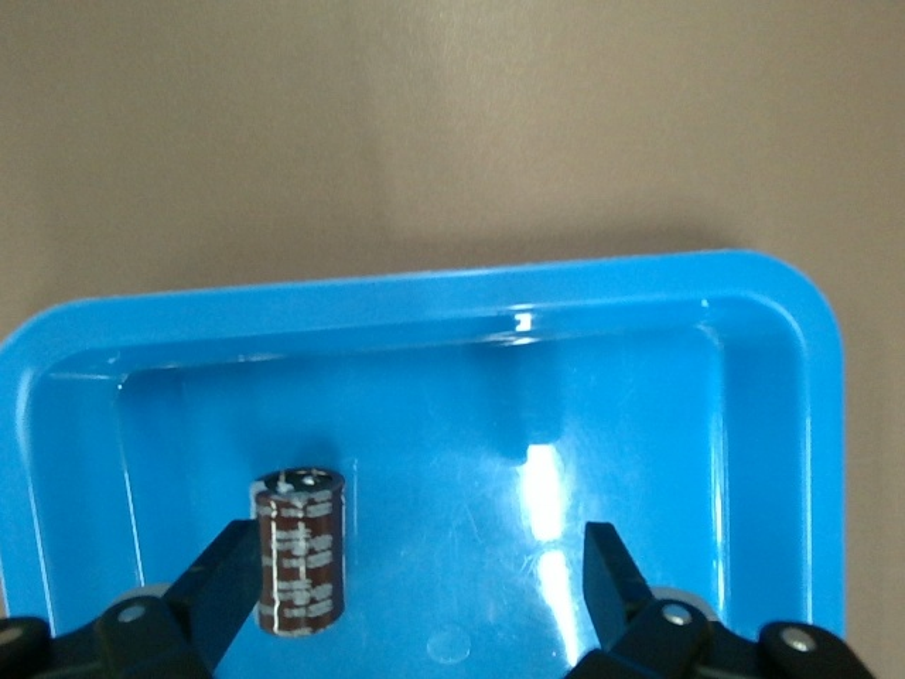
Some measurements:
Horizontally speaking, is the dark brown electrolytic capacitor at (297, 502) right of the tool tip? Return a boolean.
False
